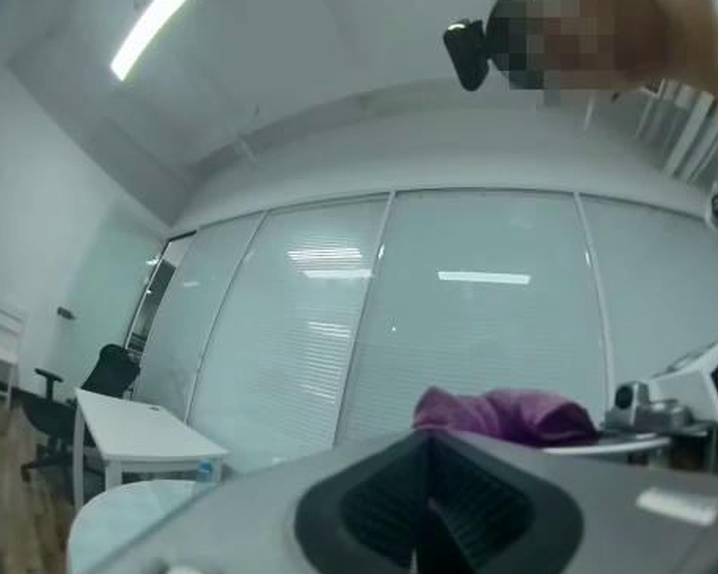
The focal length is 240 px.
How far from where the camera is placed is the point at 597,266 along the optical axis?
0.767 meters

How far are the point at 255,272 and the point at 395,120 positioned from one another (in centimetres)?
179.5

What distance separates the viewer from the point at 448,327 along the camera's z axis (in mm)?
961

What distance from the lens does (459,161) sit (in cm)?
142.5

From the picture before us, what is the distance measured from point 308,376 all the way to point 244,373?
0.474 meters

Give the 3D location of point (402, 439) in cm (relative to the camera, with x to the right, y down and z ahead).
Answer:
(1.7, 6.6, 8.9)

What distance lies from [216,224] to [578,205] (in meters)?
3.102

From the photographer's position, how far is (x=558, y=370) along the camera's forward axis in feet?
2.233

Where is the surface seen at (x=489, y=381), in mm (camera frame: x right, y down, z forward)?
(503, 372, 787)

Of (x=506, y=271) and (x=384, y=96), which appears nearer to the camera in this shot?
(x=506, y=271)

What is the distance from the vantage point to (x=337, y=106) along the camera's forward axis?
7.011ft

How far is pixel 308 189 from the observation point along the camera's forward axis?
6.282ft

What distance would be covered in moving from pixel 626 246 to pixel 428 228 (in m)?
1.095

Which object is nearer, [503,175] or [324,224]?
[503,175]

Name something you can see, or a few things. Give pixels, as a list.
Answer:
- cloth (505, 415)

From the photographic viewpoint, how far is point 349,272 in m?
1.337

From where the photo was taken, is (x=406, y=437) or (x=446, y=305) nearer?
(x=406, y=437)

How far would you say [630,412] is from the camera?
77 millimetres
